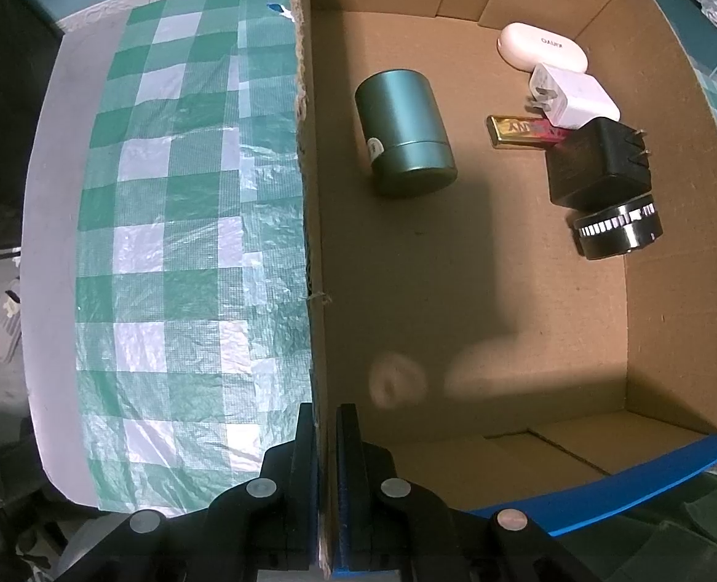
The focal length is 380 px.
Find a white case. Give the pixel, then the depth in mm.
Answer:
(542, 47), 204 mm

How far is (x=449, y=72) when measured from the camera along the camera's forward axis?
222mm

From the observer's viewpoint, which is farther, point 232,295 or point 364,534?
point 232,295

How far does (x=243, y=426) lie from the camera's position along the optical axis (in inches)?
7.69

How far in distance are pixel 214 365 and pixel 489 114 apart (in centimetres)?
23.4

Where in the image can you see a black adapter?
[600,163]

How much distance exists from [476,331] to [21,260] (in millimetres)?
306

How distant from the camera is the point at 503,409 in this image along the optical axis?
208 mm

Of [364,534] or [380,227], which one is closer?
[364,534]

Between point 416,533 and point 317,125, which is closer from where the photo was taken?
point 416,533

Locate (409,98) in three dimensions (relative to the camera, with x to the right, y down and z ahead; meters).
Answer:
(0.027, -0.098, 0.174)

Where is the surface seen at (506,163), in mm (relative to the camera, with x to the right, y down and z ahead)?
(96, -82, 220)

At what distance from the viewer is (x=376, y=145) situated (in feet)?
0.59

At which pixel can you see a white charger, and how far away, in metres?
(572, 96), 0.191 metres

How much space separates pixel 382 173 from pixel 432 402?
0.13 metres

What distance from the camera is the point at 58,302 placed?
18.7cm

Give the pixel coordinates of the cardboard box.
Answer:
[320,246]

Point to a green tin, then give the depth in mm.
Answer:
[403,133], 173 mm

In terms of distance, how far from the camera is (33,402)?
0.585 feet

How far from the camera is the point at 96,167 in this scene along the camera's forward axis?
19.6cm

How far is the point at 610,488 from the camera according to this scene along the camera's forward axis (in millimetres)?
111

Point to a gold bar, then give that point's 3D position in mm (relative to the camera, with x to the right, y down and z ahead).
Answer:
(520, 131), at (105, -103, 211)

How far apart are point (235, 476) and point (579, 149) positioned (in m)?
0.28
